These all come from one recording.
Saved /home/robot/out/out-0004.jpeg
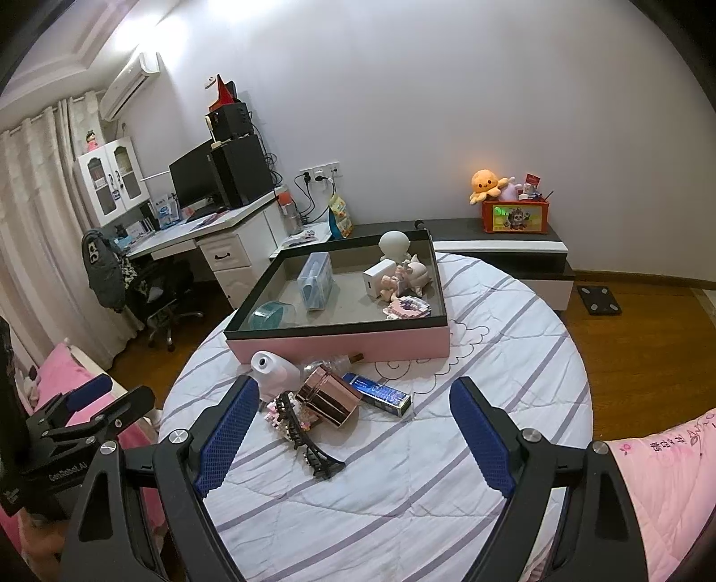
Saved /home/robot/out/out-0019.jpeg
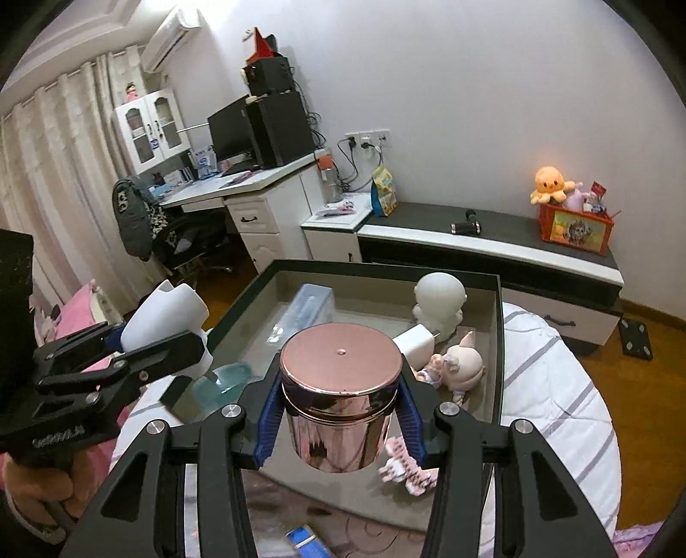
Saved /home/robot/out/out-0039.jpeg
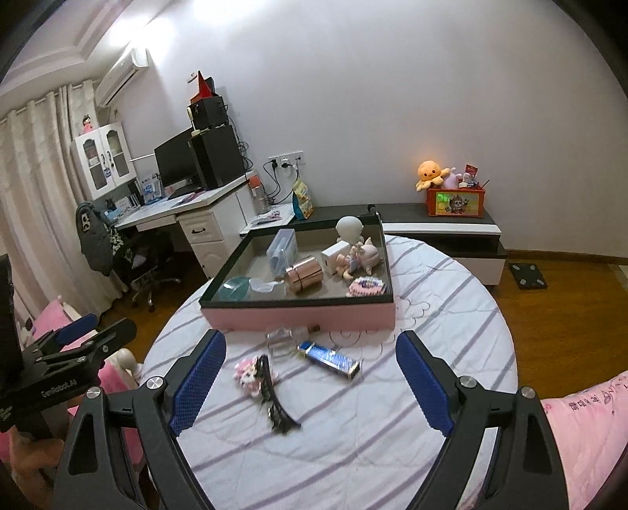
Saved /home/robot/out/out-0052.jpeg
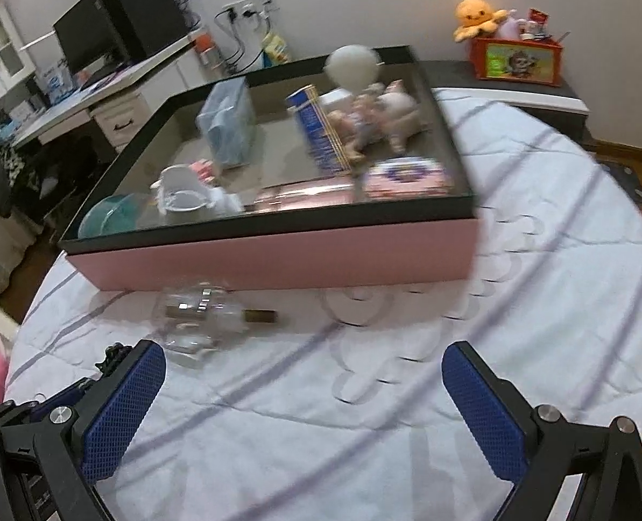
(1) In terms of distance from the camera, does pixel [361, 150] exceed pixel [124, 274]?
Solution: Yes
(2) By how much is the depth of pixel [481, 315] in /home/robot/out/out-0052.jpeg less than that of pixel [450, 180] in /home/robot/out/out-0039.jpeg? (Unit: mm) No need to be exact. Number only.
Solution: 863
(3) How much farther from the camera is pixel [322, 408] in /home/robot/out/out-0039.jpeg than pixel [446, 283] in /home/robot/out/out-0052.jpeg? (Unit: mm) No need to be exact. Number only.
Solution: 54
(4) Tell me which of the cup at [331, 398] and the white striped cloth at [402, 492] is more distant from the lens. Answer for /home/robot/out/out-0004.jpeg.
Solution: cup
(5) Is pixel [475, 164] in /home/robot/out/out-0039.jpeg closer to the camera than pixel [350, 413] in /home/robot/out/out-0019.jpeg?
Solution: No
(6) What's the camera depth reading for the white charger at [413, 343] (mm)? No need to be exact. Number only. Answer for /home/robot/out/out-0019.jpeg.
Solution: 208
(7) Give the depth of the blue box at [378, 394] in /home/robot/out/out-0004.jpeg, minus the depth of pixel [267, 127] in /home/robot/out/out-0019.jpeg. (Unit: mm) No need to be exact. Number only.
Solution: -732
